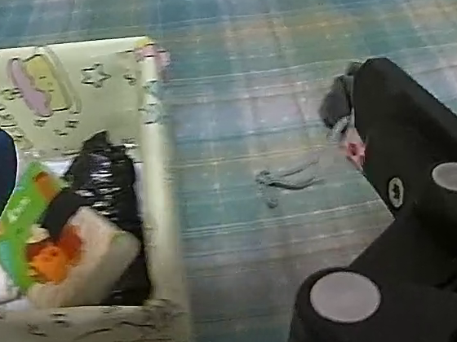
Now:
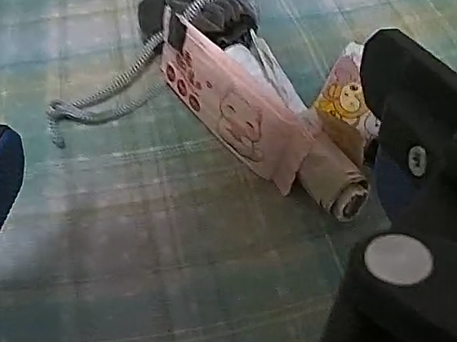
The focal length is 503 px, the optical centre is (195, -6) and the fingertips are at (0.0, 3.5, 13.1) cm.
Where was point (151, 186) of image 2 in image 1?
[346, 236]
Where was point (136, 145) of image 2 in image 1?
[330, 204]
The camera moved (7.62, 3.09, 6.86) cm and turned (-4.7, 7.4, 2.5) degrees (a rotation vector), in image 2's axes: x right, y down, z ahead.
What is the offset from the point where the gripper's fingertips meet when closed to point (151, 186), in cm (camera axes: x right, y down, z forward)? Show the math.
Match in image 1: (346, 236)
Lens distortion: too large to triangulate
Depth ≈ 20.5 cm
Right of the camera ≈ -1.9 cm
Down from the camera ≈ 8.3 cm
Offset = (right, down, depth) − fingertips = (-1.9, 8.3, 20.5) − (0.0, 3.5, 13.1) = (-1.9, 4.8, 7.4) cm
Between the fingers? no
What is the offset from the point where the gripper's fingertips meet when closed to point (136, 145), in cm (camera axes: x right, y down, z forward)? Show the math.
Match in image 1: (330, 204)
Lens distortion: too large to triangulate
Depth ≈ 22.2 cm
Right of the camera ≈ -2.7 cm
Down from the camera ≈ 6.9 cm
Offset = (right, down, depth) − fingertips = (-2.7, 6.9, 22.2) − (0.0, 3.5, 13.1) = (-2.7, 3.4, 9.1) cm
Between the fingers? no
